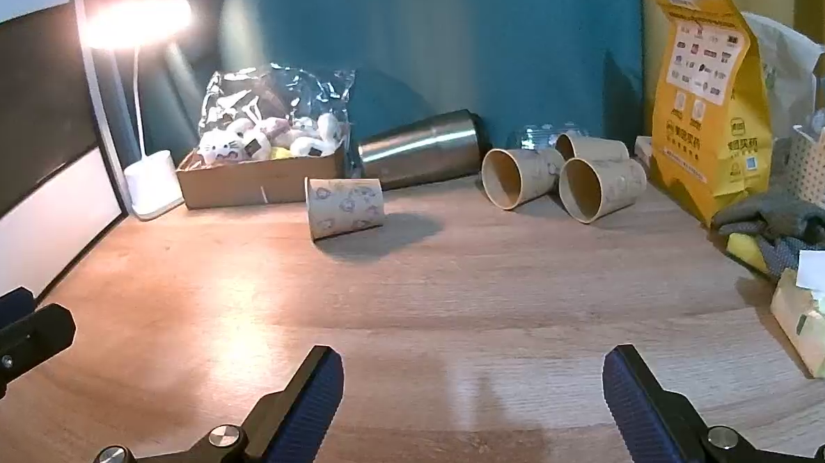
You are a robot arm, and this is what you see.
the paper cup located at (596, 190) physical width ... 2.3 in
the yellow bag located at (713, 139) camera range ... 15.6 in
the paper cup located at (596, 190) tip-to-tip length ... 4.0 in
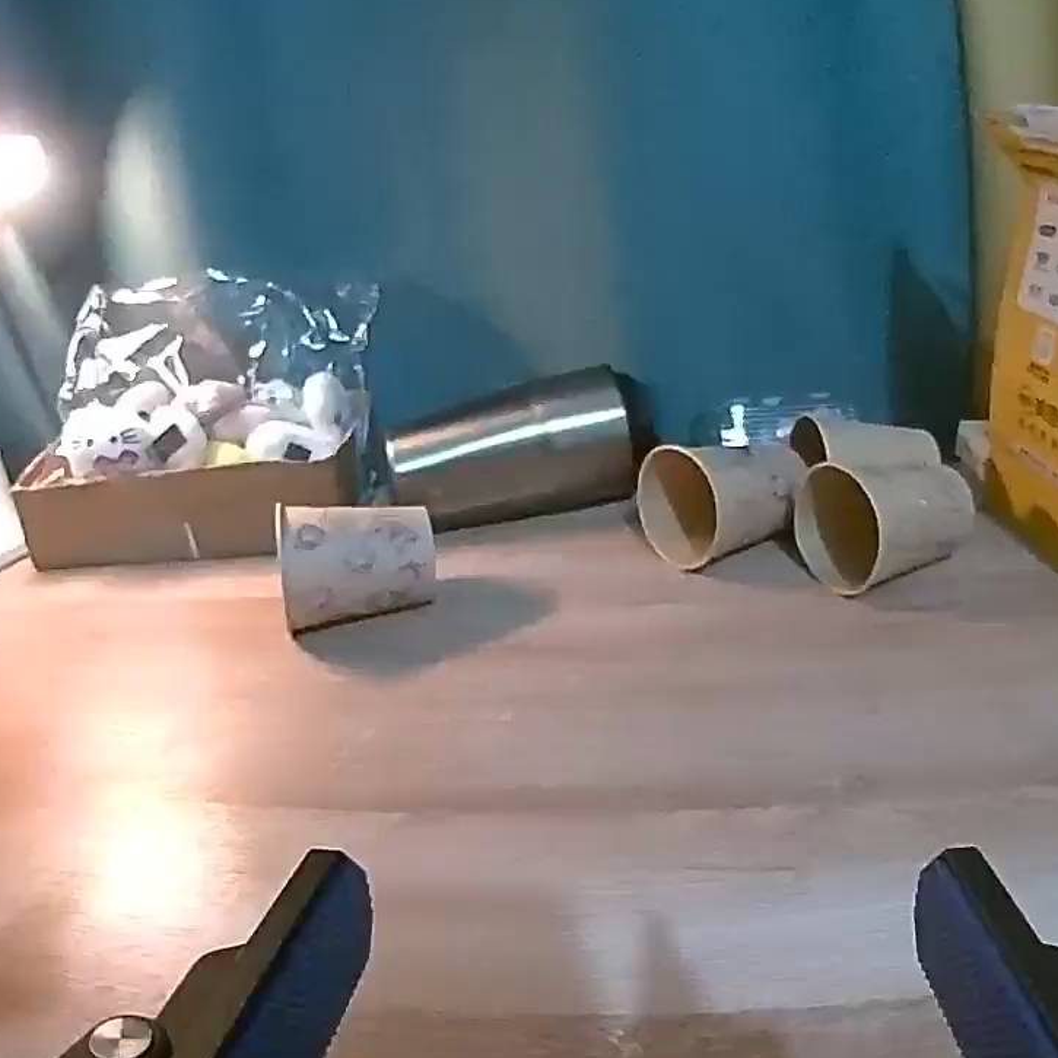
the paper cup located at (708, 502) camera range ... 21.0 in
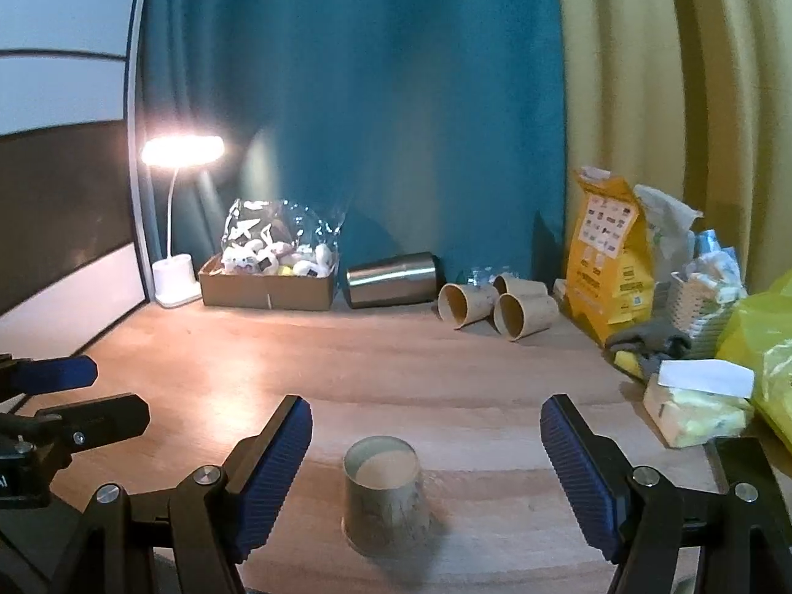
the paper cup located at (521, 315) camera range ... 23.0 in
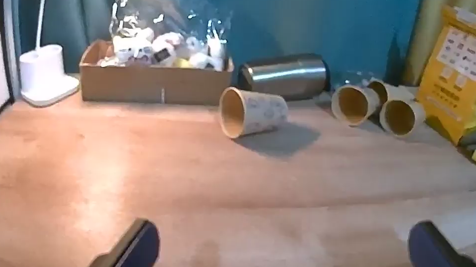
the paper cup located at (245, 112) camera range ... 15.7 in
